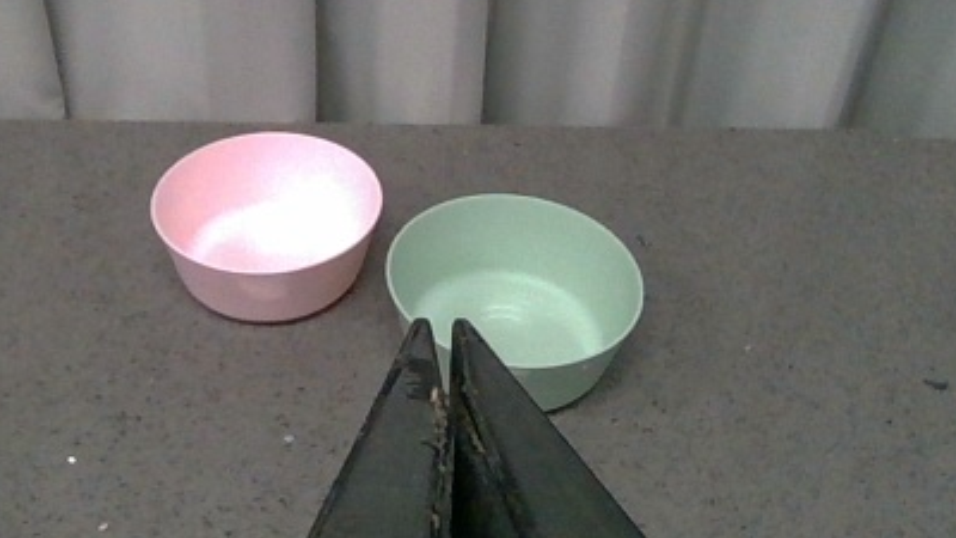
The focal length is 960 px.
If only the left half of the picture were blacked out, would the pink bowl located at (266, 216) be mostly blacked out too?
yes
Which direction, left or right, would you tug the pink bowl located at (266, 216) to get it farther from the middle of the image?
left
